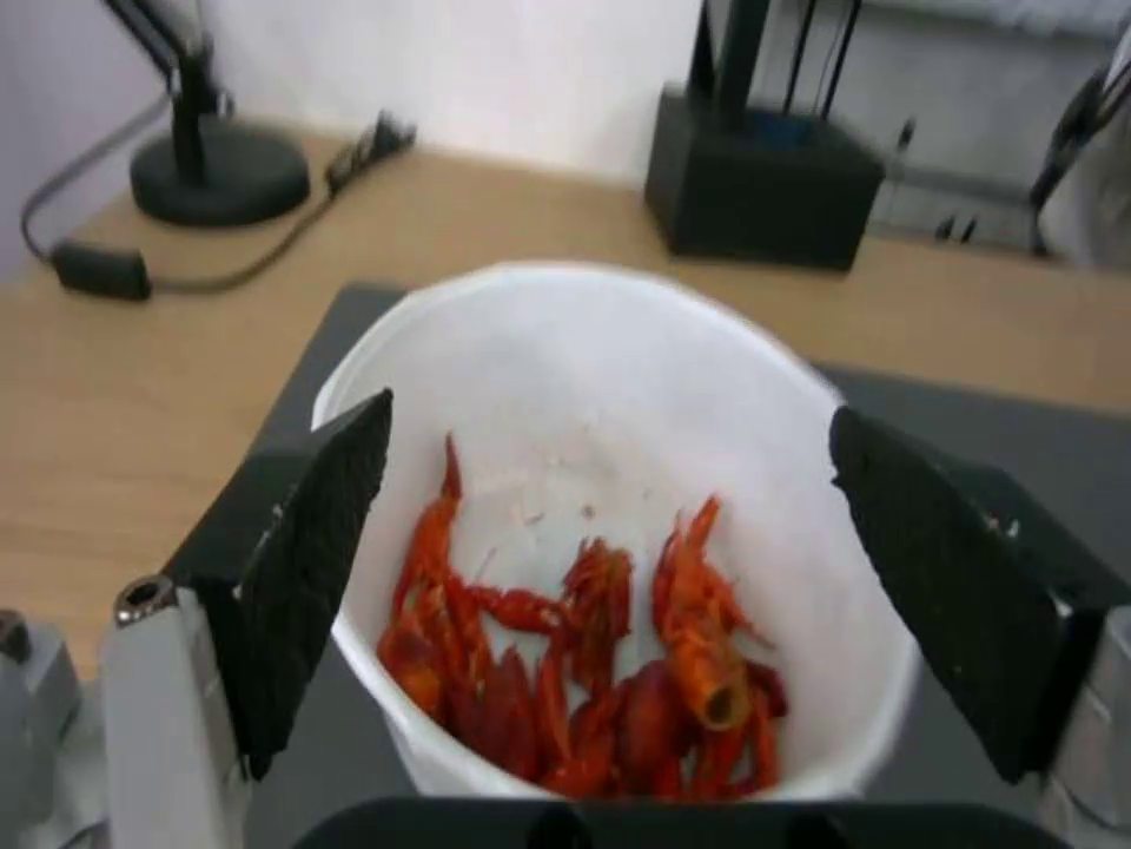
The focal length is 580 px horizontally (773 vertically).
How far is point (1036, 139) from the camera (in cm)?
265.9
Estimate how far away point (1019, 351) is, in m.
0.56
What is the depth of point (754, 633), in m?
0.28
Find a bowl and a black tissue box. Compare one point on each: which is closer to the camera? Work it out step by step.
Bowl: at (607, 396), depth ≈ 33.4 cm
Black tissue box: at (755, 184), depth ≈ 55.5 cm
Comparison: 33.4 < 55.5
Closer: bowl
